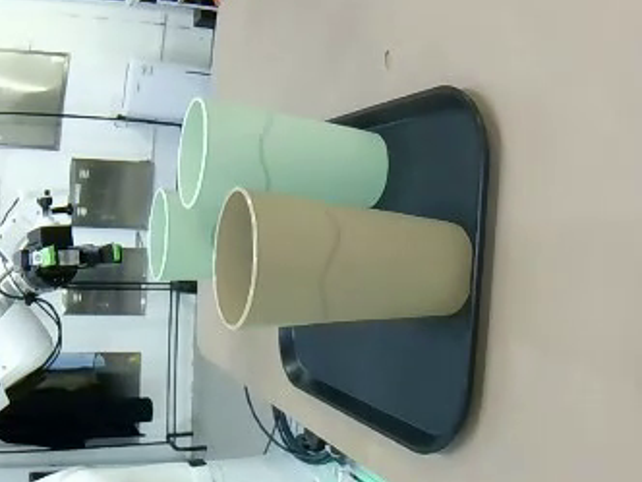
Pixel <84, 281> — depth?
~409.7 centimeters
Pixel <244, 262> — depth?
~46.5 centimeters
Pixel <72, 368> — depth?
~404.9 centimeters
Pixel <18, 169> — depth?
~394.9 centimeters
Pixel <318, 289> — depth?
~40.7 centimeters
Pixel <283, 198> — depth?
~41.2 centimeters
